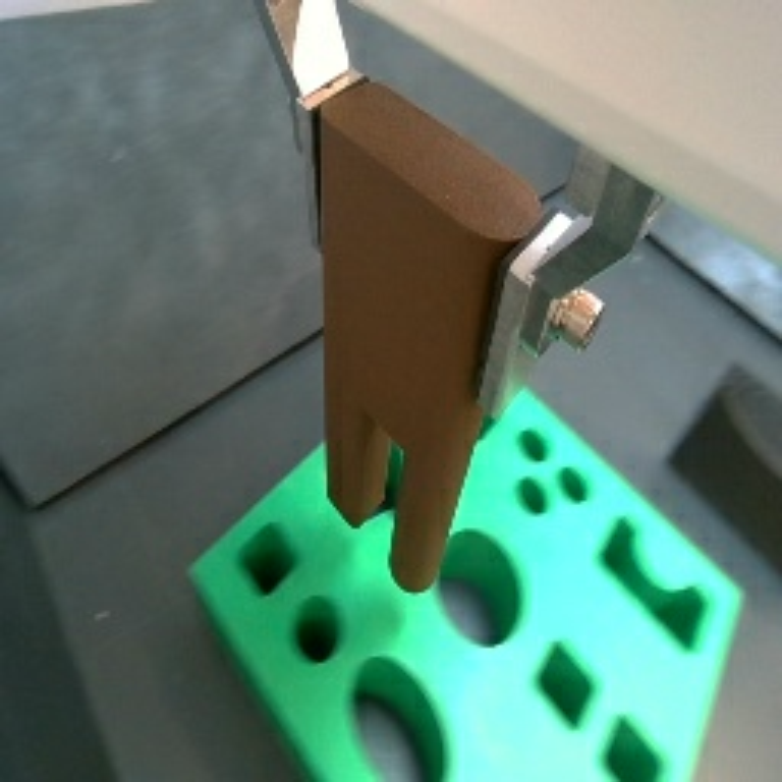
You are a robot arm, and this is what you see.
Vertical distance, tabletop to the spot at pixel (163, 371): 28mm.
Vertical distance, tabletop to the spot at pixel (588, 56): 271mm.
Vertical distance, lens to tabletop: 292mm.
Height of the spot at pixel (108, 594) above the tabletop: 0mm.
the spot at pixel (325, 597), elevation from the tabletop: 48mm.
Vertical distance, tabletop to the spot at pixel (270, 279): 42mm.
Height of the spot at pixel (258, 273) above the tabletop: 47mm.
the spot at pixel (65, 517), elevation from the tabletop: 0mm.
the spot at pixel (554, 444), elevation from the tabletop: 50mm.
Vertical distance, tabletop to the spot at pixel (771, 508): 32mm.
